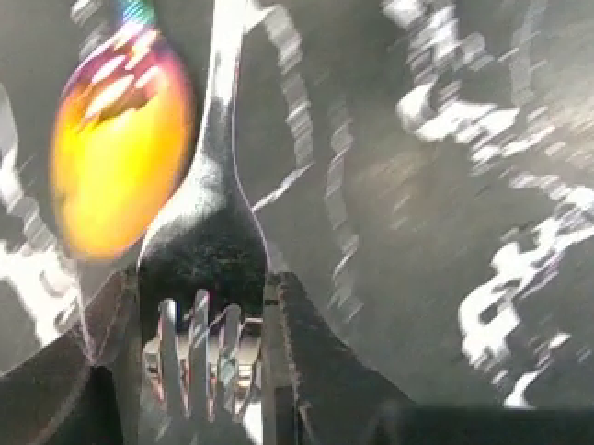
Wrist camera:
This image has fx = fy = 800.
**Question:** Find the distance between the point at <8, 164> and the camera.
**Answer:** 26.9 centimeters

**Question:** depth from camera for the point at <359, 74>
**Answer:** 23.7 centimeters

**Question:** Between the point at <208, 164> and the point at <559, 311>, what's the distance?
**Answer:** 15.8 centimeters

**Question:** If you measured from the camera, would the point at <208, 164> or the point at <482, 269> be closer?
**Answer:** the point at <208, 164>

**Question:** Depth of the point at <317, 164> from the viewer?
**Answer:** 25.1 centimeters

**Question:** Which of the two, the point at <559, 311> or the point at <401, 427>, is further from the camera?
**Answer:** the point at <559, 311>

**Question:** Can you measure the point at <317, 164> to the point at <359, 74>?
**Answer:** 3.2 centimeters

